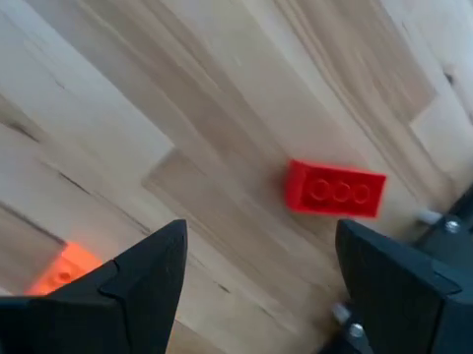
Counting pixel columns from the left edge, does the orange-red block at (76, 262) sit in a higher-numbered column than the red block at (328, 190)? no
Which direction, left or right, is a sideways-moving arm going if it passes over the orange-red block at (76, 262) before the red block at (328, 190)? right
